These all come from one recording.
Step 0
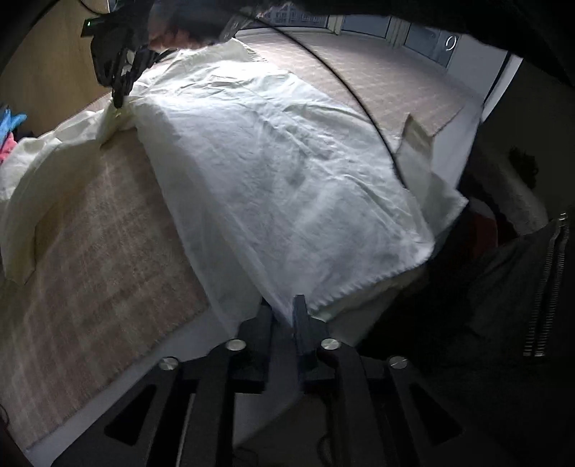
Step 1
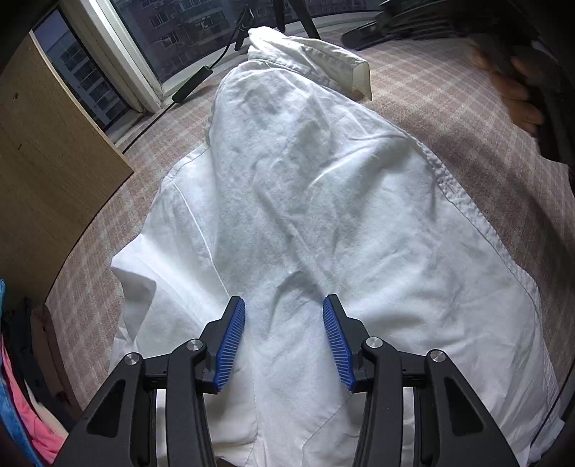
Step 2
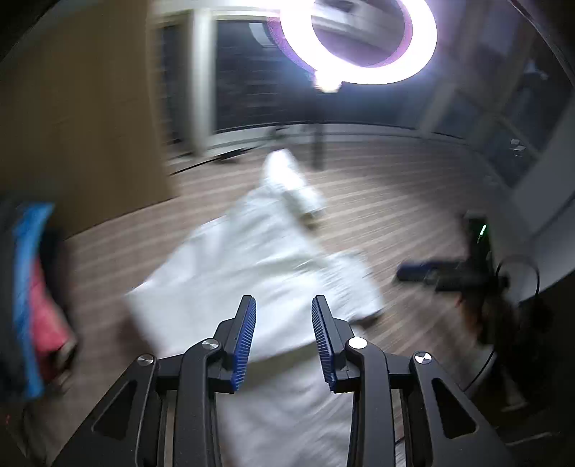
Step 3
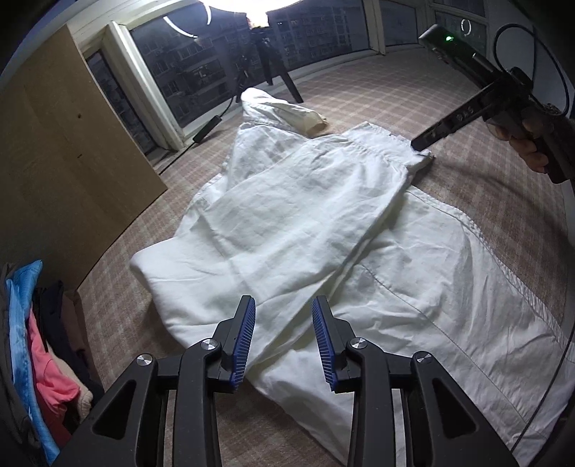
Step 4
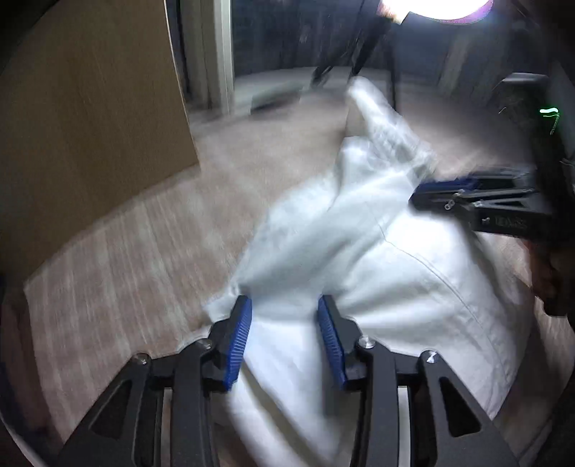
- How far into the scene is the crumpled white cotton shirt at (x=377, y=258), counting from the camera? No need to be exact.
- about 131 millimeters
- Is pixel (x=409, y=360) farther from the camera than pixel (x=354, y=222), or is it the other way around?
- pixel (x=354, y=222)
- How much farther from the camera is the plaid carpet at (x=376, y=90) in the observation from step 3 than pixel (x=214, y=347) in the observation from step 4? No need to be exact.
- 320 millimeters
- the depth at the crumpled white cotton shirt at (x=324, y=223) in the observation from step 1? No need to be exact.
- about 128 millimeters
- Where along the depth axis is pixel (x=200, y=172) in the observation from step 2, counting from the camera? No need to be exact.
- about 431 millimeters
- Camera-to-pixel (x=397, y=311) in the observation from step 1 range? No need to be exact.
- about 102 millimeters
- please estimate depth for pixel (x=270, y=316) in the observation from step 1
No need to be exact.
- about 119 millimeters
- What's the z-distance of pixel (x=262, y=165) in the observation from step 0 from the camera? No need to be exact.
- about 162 millimeters
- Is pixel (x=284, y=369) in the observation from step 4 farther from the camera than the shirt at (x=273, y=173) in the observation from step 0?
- no
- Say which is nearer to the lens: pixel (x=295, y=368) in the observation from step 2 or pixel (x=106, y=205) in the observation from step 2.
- pixel (x=295, y=368) in the observation from step 2
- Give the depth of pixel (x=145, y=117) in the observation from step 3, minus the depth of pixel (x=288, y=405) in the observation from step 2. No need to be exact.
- 120 millimeters
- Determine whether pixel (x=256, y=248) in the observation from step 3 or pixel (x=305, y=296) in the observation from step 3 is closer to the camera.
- pixel (x=305, y=296) in the observation from step 3
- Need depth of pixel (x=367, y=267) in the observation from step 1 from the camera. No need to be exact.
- about 118 millimeters
